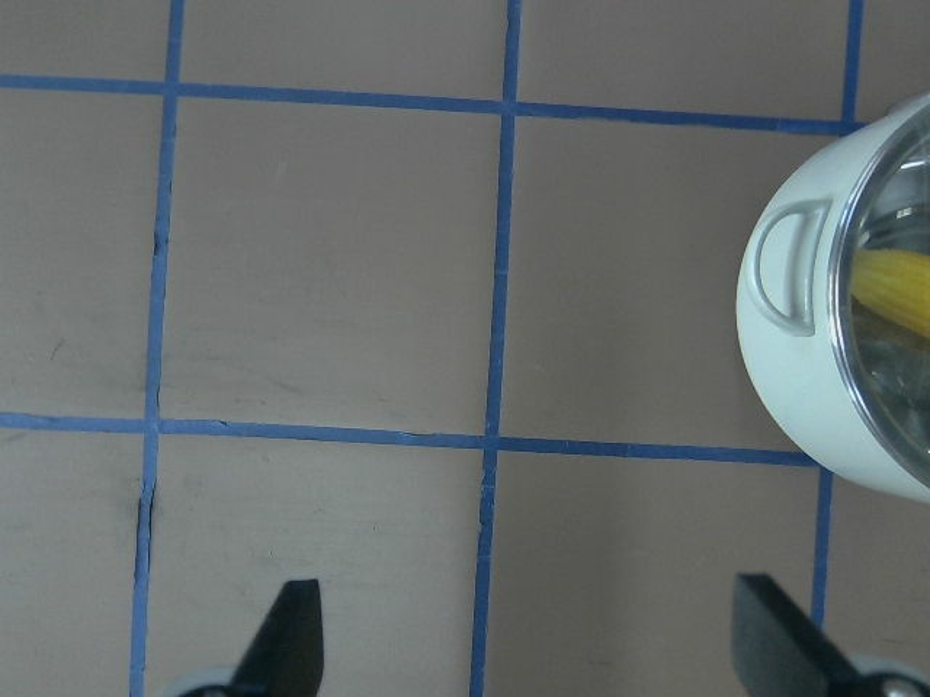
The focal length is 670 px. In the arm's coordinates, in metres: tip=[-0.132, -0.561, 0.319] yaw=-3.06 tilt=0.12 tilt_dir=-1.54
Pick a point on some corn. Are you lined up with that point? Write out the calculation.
Corn: at (890, 276)
Where the gripper would land: (484, 439)
Offset right in the picture: about 0.240 m
Offset up in the picture: about 0.102 m
Picture right, in the arm's axes = (cos(yaw), sin(yaw)) = (cos(-3.06), sin(-3.06)) = (-0.997, -0.082)
Picture up, in the arm's axes = (-sin(yaw), cos(yaw)) = (0.082, -0.997)
Move = offset right * picture right + offset up * picture up = 0.240 * (-0.997, -0.082) + 0.102 * (0.082, -0.997) = (-0.231, -0.121) m
Target = tip + move = (-0.132, -0.561) + (-0.231, -0.121) = (-0.363, -0.682) m
Length of the move = sqrt((-0.231)^2 + (-0.121)^2) = 0.261 m
Lined up (within 0.02 m)? 0.261 >= 0.02, so no
